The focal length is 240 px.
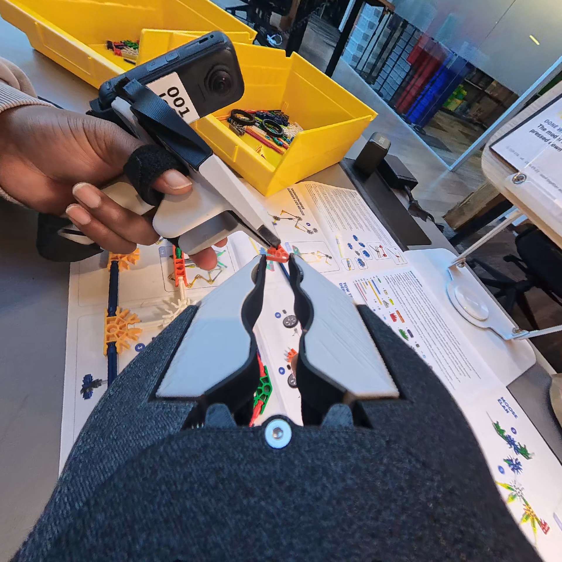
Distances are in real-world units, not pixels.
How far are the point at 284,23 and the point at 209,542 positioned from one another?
4.704 metres

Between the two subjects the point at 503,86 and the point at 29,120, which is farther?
the point at 503,86

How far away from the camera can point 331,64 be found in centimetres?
266.6

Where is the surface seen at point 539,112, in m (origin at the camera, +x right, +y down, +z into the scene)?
(0.306, -0.199, 0.279)

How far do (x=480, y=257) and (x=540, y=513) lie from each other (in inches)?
98.98

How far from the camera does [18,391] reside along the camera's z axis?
14.9cm

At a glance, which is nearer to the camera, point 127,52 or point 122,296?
point 122,296

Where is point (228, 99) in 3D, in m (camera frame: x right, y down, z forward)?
(-0.047, -0.161, 0.210)

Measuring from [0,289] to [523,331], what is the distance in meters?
0.599

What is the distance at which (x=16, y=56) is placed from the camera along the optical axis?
31.8cm

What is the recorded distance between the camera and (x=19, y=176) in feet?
0.488

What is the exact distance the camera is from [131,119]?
0.493ft

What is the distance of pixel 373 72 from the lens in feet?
14.690

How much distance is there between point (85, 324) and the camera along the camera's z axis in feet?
0.595

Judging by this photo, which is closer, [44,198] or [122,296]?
[44,198]

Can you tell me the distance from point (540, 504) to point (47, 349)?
456mm

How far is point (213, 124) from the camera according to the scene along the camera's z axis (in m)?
0.312
